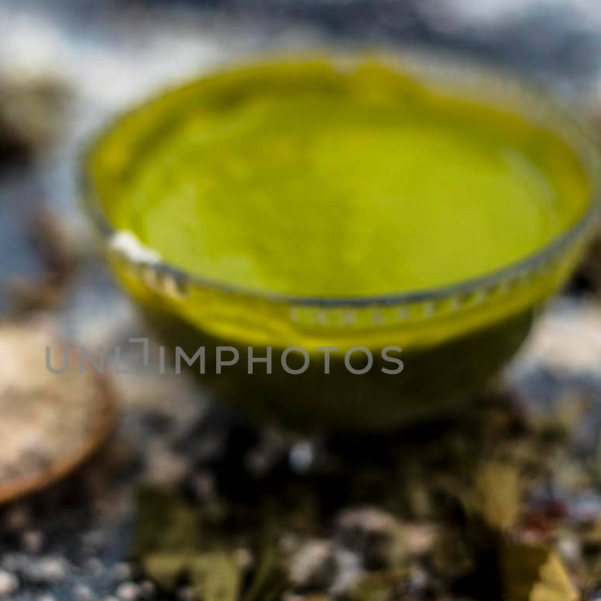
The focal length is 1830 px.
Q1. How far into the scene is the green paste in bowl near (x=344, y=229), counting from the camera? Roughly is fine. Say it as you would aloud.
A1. Thirty-four centimetres

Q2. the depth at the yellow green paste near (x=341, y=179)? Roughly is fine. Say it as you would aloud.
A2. Thirty-six centimetres

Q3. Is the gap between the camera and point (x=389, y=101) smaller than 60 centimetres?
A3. Yes

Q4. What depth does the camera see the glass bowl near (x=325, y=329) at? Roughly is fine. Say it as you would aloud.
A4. Thirty-two centimetres

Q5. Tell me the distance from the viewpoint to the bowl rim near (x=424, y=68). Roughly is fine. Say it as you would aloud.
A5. Thirty-nine centimetres

